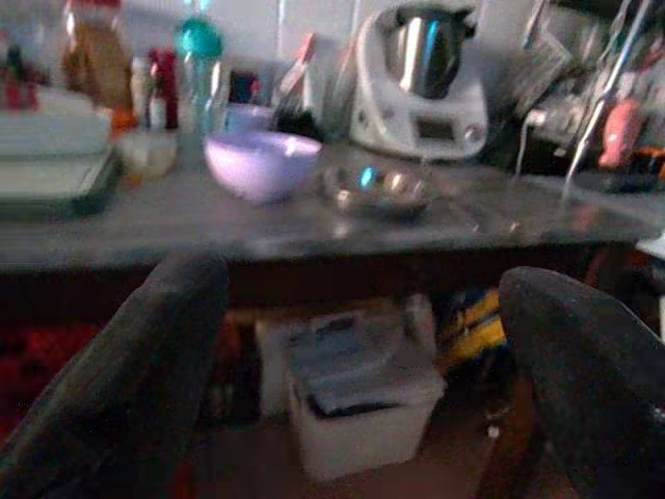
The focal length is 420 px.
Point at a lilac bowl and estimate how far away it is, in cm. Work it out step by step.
Location: (262, 166)
Edges: (209, 167), (314, 167)
Size in pixels = 314 - 209 = 105 px
Physical size ≈ 12.3 cm
Depth = focal length · physical size / size in pixels = 420 · 12.3 / 105 = 49.2 cm
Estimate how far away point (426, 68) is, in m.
0.88
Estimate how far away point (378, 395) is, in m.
0.91
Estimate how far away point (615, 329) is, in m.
0.07
